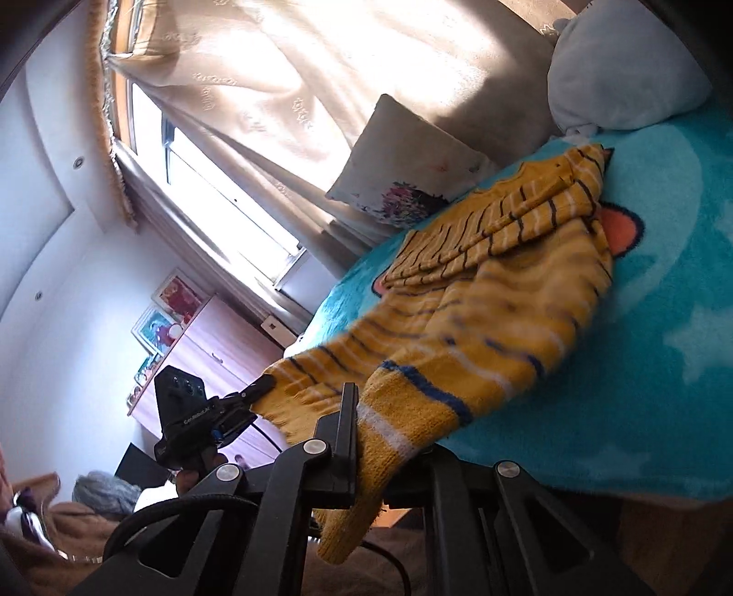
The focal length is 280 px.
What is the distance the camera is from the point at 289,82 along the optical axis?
566mm

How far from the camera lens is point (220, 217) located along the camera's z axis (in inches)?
57.15

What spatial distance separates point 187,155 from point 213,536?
176.6 cm

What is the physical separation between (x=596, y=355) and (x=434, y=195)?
519 millimetres

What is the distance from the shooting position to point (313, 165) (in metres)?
0.722

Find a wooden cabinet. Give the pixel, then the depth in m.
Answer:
[215,358], 1.869 m

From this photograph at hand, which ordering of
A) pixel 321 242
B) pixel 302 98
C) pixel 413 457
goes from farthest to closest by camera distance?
pixel 321 242 → pixel 302 98 → pixel 413 457

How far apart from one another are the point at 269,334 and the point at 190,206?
43.73 inches

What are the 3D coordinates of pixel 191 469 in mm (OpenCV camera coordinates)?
(-180, 163, 227)

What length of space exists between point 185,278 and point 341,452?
8.443 feet

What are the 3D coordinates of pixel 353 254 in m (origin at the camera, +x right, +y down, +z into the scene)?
(-0.028, -0.227, 1.030)

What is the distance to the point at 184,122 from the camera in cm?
75.4

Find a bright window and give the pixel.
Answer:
(220, 183)

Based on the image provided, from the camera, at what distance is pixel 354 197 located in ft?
2.166

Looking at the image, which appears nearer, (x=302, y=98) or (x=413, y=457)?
(x=413, y=457)

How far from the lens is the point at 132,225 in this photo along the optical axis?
73.81 inches

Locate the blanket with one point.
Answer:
(664, 366)

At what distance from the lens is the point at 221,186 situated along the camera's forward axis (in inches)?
49.08

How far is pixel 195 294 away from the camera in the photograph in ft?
6.977

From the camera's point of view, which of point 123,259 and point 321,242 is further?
point 123,259
